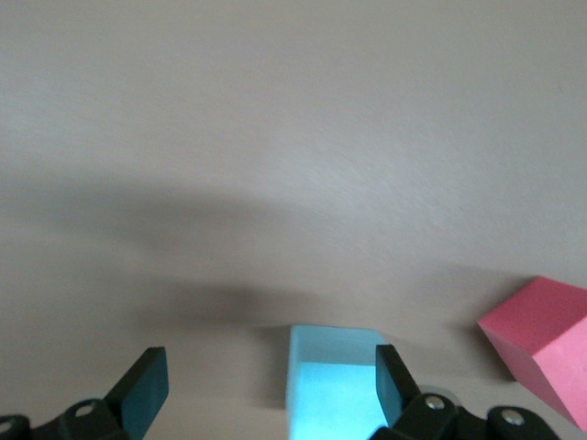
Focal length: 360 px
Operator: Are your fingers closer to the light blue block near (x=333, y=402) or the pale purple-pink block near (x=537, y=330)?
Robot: The light blue block.
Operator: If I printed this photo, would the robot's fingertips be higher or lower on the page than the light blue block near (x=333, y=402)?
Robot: Higher.
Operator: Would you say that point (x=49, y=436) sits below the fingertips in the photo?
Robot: Yes.
